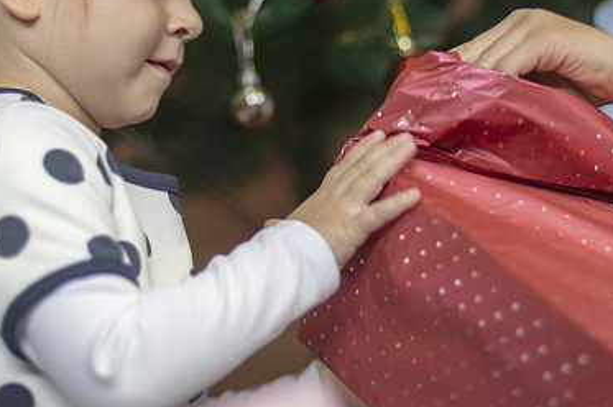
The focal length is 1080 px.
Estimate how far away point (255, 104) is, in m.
1.21
